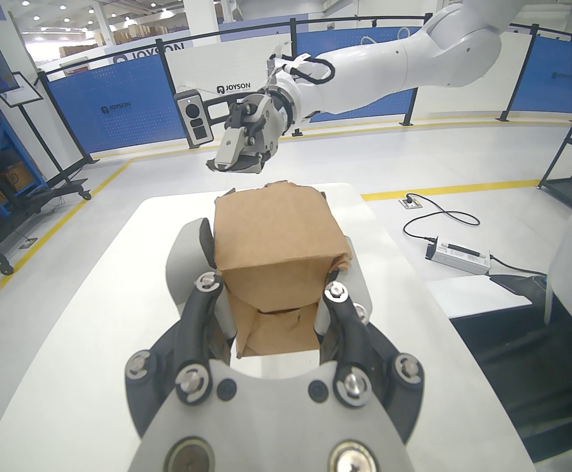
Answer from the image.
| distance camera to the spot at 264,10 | 379.4 centimeters. |
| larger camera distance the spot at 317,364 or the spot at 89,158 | The spot at 89,158. |
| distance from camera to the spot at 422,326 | 28.6 centimeters. |
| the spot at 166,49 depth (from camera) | 220.5 centimeters. |
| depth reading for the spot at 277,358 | 26.9 centimeters. |
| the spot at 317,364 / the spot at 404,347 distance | 11.6 centimeters. |
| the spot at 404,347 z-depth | 26.8 centimeters. |
